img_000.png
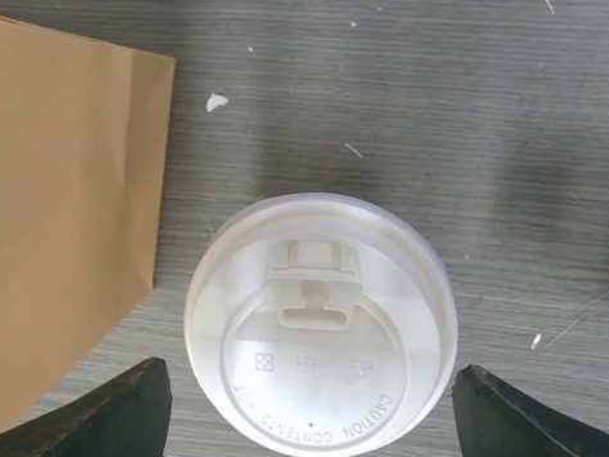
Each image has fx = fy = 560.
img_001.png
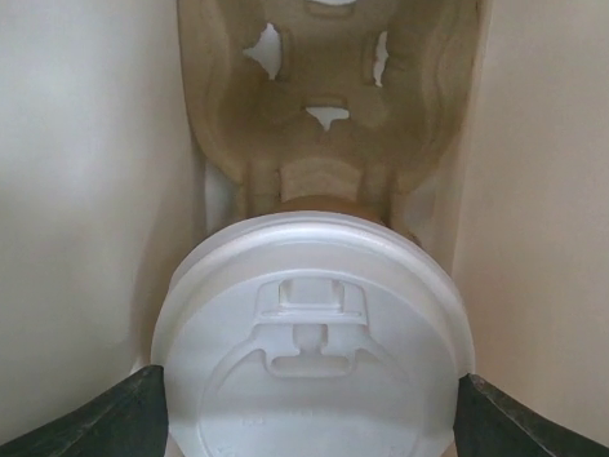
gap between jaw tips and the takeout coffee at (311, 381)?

Approx. 11 millimetres.

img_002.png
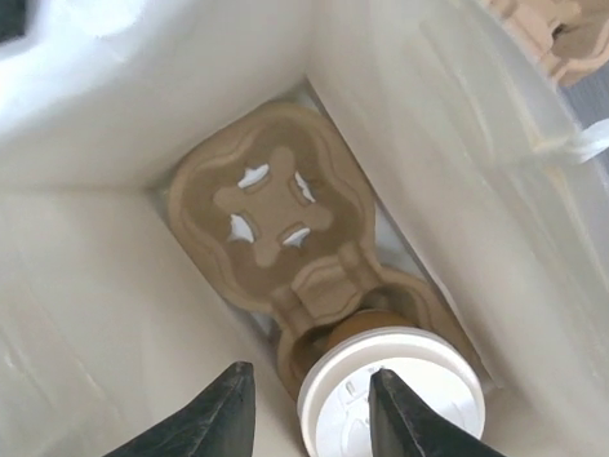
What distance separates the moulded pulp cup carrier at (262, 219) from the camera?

Approx. 324 millimetres.

